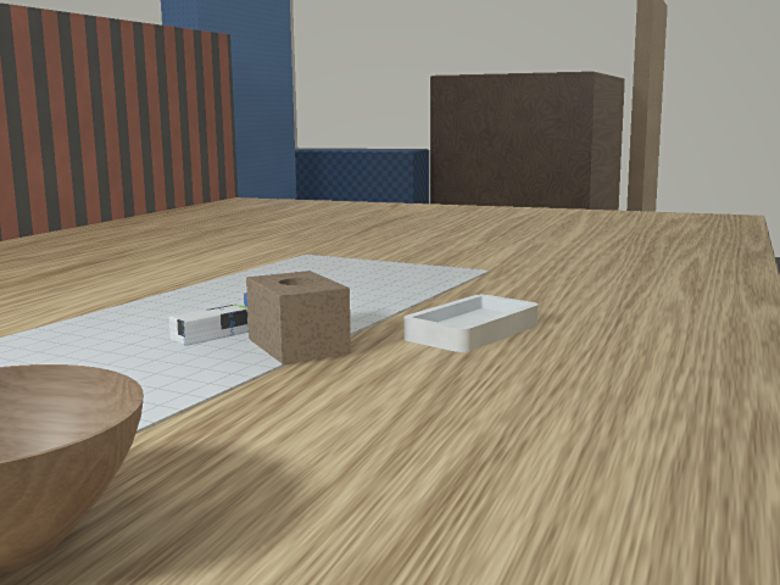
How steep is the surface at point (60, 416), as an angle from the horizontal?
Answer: ~62°
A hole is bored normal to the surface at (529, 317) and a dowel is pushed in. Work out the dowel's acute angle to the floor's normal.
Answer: ~90°
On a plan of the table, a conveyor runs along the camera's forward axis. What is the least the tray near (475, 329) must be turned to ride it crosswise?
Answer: ~49°
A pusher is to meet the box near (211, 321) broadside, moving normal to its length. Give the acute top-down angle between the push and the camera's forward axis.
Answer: ~43°
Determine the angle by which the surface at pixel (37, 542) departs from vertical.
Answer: ~41°
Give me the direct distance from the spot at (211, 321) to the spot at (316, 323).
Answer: ~97 mm
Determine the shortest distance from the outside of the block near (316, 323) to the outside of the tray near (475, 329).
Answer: ~53 mm
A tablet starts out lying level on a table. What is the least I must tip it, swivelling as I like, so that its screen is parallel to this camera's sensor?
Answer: ~78°
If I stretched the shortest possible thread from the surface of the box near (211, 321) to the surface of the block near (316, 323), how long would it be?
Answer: ~16 mm
